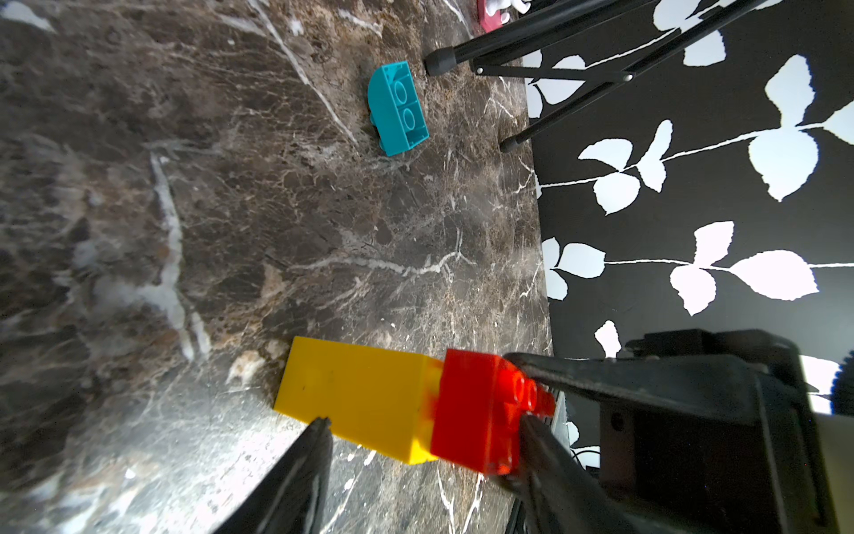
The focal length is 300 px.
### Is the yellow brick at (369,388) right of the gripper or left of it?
left

